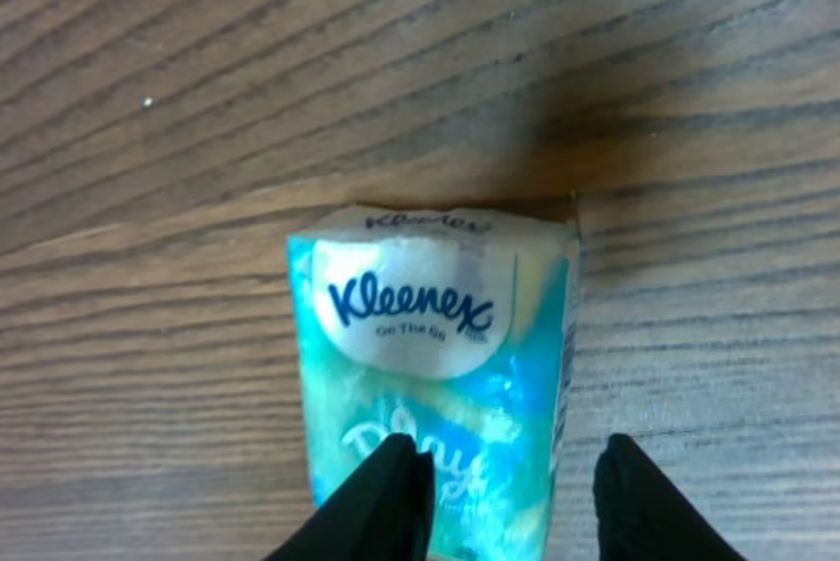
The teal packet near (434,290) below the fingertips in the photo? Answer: No.
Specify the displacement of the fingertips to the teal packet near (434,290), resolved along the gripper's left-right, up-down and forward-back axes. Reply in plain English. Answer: Expressed in the hand's own frame, the displacement to the teal packet near (434,290) is 0 in left, 1 in up and 1 in forward.
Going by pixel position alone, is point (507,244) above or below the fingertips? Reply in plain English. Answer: In the photo, point (507,244) is above the fingertips.
